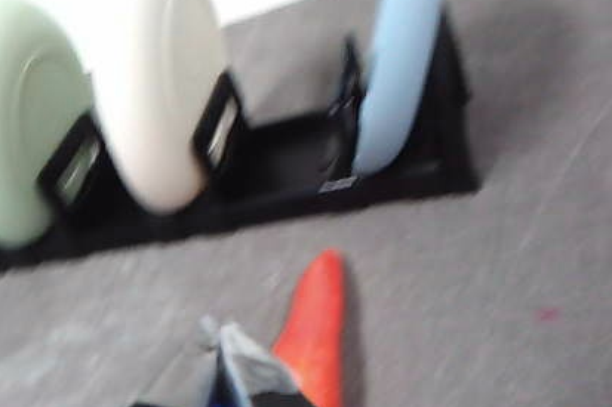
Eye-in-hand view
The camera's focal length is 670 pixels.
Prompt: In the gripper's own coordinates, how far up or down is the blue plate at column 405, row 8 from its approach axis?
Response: up 4.8cm

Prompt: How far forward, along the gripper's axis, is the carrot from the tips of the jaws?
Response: around 18.3cm

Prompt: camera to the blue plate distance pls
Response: around 32.3cm

